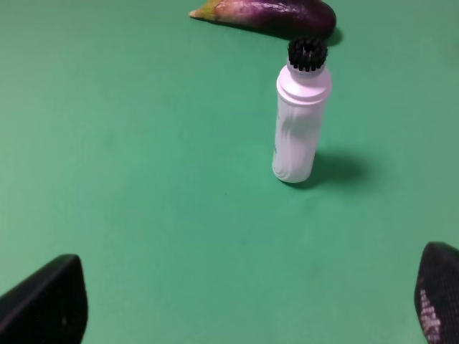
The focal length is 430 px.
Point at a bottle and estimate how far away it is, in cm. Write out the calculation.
Location: (303, 80)
Opposite edges: (277, 108), (323, 111)
Apparent span = sqrt((323 - 277)^2 + (111 - 108)^2) = 46 px
Real span: about 3.4 cm
Depth = focal length * real span / apparent span = 430 * 3.4 / 46 = 31.8 cm
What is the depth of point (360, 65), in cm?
48.3
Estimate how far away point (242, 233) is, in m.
0.379
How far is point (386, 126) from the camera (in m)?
0.440
